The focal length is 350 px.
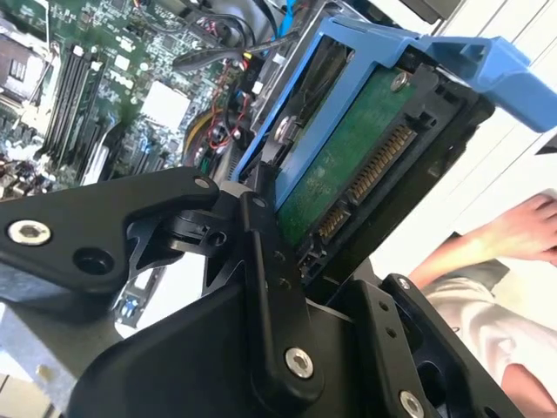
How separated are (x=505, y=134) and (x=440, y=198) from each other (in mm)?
113

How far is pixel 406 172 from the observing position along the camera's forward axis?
0.093 m

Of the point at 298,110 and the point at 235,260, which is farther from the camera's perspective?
the point at 298,110

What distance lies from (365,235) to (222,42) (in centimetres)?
34.7

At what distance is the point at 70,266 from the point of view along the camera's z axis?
2.49 inches

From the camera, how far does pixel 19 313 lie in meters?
0.061

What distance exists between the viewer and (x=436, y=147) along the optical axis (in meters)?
0.088

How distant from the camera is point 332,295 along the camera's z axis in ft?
0.376

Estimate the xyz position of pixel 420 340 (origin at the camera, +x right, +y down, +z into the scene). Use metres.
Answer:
(0.044, 0.041, 0.106)

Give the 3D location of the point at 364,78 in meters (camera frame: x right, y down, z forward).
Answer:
(0.029, -0.043, 0.114)

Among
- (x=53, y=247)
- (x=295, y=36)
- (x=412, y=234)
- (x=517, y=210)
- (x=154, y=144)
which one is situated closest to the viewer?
(x=53, y=247)

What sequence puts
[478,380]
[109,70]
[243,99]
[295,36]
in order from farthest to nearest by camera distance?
[109,70], [243,99], [295,36], [478,380]

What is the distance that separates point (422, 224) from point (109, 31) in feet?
1.550

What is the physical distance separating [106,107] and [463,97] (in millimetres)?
418

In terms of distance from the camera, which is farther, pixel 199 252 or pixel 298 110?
pixel 298 110

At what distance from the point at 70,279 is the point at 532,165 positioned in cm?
63.0

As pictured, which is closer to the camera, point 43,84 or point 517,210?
point 43,84

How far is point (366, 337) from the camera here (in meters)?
0.087

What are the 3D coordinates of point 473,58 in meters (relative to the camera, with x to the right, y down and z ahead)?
(0.047, -0.036, 0.082)

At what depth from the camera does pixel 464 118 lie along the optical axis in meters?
0.084

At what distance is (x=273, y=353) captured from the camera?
0.212 feet

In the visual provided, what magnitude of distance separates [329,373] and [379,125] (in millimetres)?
68

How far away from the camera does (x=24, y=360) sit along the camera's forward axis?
6.2cm
